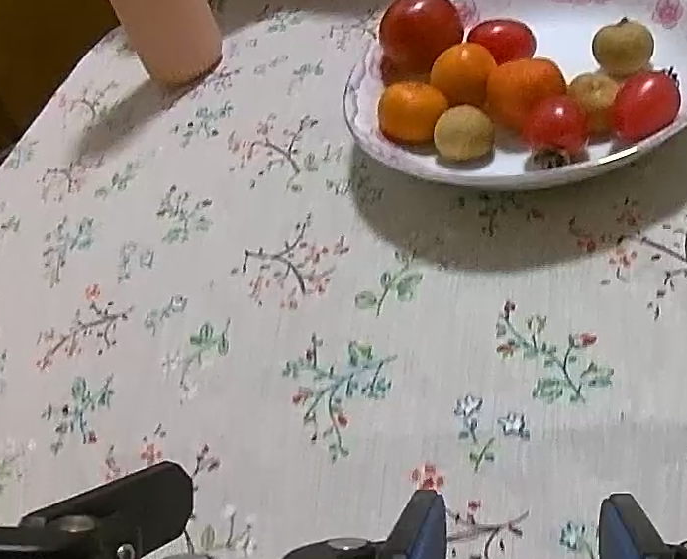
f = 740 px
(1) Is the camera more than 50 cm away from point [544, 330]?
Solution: Nope
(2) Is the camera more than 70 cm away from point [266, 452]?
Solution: Nope
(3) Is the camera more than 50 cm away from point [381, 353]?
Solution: Nope
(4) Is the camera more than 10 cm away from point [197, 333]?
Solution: Yep
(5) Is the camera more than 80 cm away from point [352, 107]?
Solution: Nope
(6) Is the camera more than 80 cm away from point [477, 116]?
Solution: Nope
